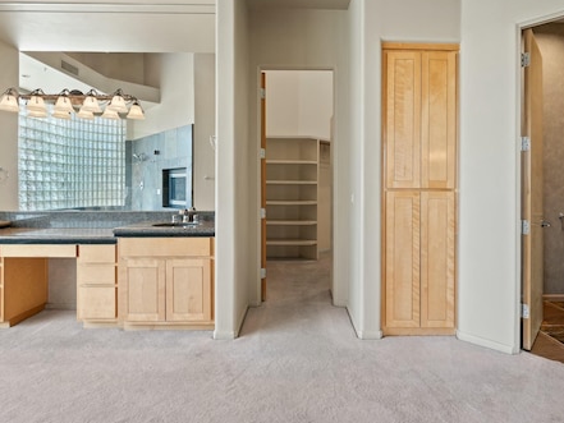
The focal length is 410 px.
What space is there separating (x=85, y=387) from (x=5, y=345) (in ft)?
3.58

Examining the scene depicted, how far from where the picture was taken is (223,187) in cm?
315

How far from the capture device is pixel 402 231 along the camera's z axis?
3.19 m

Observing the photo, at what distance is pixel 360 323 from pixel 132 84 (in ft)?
9.66

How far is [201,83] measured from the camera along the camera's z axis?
12.4 ft

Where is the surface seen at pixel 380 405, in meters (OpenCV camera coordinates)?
(0.53, 1.04, 2.20)

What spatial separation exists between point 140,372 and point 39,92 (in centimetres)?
278

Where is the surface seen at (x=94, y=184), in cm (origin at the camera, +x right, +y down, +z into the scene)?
(-173, -25, 381)

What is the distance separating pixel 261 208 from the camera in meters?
4.09

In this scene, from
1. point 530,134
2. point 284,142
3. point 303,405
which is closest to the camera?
point 303,405

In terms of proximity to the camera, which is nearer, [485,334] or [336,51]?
[485,334]

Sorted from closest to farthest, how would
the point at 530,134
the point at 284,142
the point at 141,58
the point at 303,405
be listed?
the point at 303,405 < the point at 530,134 < the point at 141,58 < the point at 284,142

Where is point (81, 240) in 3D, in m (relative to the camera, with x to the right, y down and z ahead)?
(-1.59, 0.23, 3.30)

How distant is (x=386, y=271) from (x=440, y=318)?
0.56m

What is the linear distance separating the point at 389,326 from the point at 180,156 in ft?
7.71

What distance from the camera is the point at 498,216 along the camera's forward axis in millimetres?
2904

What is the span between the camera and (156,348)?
3.02 meters

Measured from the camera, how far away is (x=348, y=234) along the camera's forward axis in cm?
384

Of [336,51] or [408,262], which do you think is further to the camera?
[336,51]

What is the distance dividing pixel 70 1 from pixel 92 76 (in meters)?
0.67

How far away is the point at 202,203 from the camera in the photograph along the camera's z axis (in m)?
3.82

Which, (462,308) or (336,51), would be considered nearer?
(462,308)

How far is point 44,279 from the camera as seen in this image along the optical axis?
12.8ft
